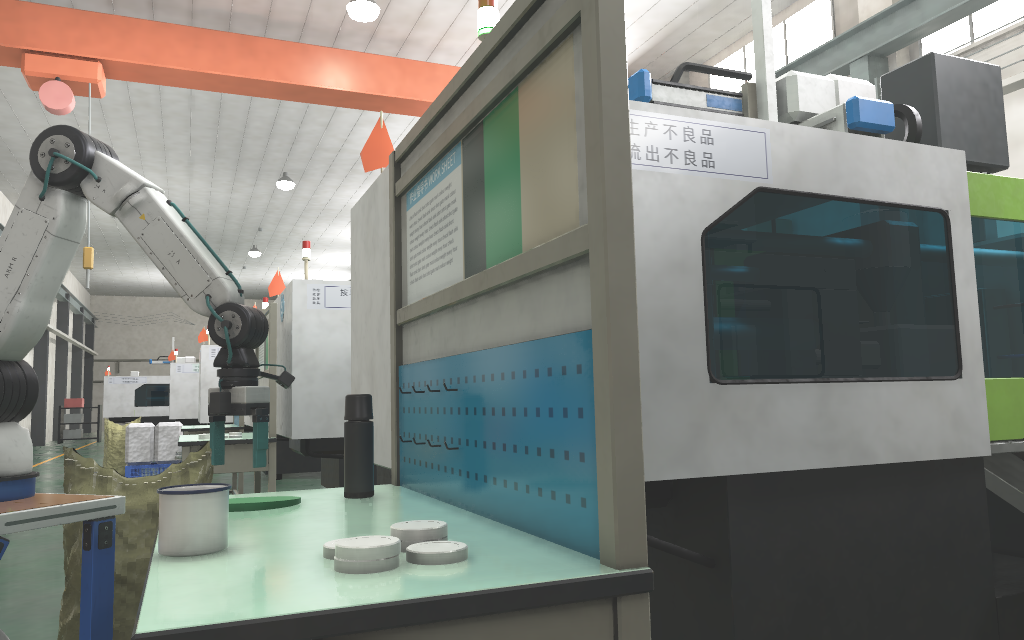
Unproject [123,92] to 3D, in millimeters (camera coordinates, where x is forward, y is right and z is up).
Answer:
(12103, -6085, 3564)

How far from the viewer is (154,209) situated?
1324 mm

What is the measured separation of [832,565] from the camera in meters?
2.270

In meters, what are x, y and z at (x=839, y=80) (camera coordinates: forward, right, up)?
(3.080, 1.305, 0.955)

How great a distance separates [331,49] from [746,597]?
949.7cm

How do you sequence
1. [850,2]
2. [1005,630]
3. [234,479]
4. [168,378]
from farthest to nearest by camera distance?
1. [168,378]
2. [850,2]
3. [234,479]
4. [1005,630]

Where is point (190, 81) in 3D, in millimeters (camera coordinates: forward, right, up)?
(9603, -3996, 2964)

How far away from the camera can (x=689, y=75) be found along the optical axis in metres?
11.852

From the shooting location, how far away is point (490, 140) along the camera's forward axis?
122.9 cm

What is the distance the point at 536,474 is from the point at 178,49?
388.60 inches

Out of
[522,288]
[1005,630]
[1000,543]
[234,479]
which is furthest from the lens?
[234,479]

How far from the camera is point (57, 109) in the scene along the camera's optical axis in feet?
28.448

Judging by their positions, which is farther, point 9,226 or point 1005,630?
point 1005,630

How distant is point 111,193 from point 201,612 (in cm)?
90.3

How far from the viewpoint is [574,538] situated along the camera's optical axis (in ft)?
3.034

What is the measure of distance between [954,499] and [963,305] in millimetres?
627

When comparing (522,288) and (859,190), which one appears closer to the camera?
(522,288)

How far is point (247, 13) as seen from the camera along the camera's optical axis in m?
9.756

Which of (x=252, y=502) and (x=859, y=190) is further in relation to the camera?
(x=859, y=190)

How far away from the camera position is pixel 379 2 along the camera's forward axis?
9.567m

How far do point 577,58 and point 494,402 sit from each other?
20.06 inches

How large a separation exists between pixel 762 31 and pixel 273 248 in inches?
911.08

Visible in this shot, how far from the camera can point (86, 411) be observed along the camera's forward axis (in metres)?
31.756
